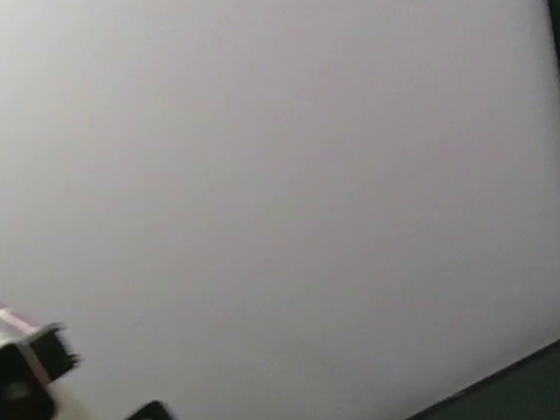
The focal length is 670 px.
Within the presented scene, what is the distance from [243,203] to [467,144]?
0.973ft

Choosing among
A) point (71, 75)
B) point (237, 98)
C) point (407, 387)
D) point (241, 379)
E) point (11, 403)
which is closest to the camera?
point (11, 403)

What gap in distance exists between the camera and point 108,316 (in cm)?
73.6

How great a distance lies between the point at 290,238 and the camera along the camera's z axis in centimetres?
78.8

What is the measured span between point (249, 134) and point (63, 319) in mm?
289

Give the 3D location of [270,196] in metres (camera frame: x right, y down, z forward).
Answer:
(-0.011, -0.014, 0.769)

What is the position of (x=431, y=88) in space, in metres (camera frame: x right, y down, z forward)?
(0.182, -0.146, 0.806)

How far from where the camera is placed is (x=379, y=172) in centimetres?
80.7

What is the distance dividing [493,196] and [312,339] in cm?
29.9

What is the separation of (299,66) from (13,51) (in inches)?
11.77

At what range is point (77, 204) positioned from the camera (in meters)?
0.70

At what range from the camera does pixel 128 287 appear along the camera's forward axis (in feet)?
2.42

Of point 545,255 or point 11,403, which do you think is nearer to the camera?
point 11,403

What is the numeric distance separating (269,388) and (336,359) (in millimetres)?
94

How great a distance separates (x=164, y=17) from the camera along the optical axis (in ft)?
2.26

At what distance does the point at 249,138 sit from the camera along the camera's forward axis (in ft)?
2.45

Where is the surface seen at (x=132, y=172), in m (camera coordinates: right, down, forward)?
(-0.157, -0.040, 0.712)

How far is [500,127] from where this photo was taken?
848 millimetres

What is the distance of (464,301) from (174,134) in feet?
1.47

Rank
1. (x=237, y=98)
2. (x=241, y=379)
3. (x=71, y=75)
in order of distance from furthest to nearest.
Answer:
1. (x=241, y=379)
2. (x=237, y=98)
3. (x=71, y=75)

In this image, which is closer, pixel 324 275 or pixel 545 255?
pixel 324 275

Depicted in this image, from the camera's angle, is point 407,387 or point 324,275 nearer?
point 324,275

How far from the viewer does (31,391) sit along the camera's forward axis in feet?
0.88
